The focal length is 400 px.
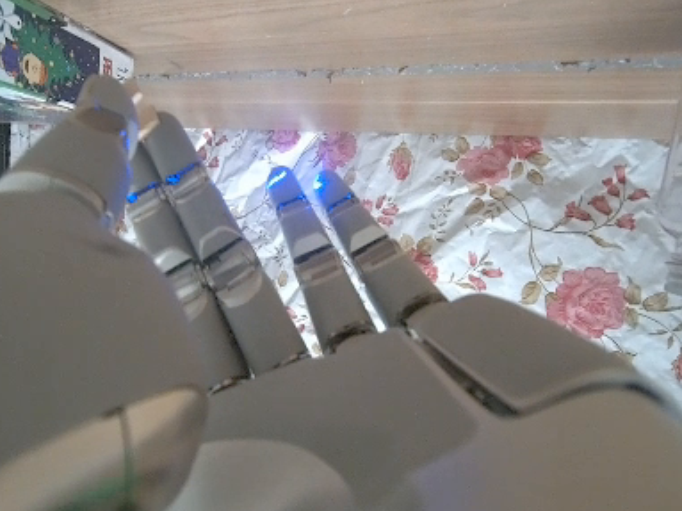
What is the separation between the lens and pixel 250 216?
2.156ft

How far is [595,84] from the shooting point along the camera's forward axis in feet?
1.147

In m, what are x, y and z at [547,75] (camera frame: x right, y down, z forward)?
(0.152, -0.125, 0.336)

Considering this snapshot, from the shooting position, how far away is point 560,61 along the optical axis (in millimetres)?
306

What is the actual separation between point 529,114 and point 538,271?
184 mm

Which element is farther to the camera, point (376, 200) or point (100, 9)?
point (376, 200)

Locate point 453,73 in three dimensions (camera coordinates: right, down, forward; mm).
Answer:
(85, -133, 340)

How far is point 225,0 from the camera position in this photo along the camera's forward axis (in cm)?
22.8

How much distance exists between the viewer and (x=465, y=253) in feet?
1.864

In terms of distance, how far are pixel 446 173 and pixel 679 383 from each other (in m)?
0.343

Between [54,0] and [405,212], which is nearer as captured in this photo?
[54,0]

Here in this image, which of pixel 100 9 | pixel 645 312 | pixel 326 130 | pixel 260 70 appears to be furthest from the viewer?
pixel 326 130

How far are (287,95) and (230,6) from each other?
0.619 ft

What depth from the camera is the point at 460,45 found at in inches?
11.14

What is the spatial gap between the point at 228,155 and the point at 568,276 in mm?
512

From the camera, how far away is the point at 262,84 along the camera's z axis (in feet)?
1.264

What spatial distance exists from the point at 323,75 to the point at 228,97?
0.472 ft

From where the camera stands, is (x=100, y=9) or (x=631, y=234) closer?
(x=100, y=9)

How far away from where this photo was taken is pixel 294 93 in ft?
1.358

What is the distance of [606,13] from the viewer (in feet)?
0.780

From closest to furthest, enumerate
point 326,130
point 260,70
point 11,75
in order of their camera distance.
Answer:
point 11,75
point 260,70
point 326,130

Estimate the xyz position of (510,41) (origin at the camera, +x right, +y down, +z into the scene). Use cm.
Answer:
(10.3, -12.3, 27.5)

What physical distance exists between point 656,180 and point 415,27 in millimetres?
429
